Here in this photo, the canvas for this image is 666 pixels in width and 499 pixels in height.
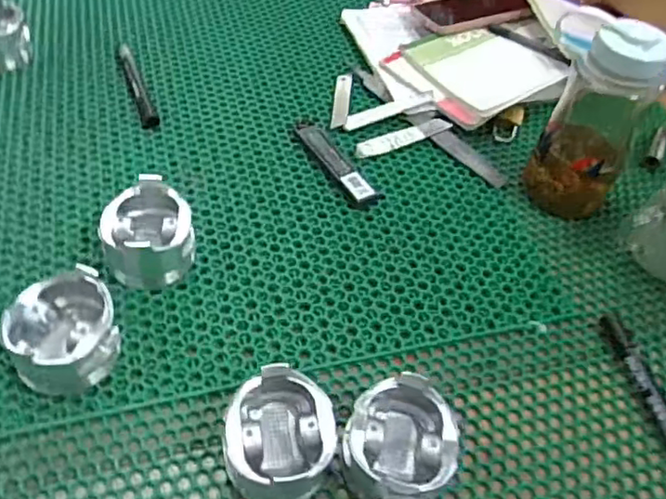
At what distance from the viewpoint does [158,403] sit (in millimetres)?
447

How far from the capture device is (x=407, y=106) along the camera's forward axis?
660 millimetres

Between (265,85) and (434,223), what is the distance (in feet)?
0.834

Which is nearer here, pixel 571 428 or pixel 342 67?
pixel 571 428

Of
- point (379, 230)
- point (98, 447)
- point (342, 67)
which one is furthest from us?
point (342, 67)

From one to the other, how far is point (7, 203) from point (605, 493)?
0.526 metres

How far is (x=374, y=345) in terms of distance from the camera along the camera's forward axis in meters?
0.495

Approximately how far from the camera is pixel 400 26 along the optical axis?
755 mm

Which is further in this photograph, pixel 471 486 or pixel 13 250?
pixel 13 250

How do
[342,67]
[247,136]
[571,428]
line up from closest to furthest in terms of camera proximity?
[571,428] → [247,136] → [342,67]

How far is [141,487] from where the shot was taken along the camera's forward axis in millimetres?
416

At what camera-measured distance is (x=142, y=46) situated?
0.697 m

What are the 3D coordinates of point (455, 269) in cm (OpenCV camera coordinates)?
(10.7, 1.7, 54.9)

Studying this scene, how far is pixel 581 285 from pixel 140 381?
0.376 meters

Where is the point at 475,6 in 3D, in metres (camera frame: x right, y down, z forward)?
(0.180, -0.307, 0.771)

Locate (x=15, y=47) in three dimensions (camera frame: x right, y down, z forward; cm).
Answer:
(-34.4, -21.9, 65.3)

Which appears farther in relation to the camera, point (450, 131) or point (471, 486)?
point (450, 131)

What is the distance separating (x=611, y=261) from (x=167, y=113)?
45.5 cm

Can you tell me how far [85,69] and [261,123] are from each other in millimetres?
210

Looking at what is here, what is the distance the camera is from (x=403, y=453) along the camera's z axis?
1.411ft

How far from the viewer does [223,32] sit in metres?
0.743

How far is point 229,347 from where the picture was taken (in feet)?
1.577

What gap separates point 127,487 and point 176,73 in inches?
17.28
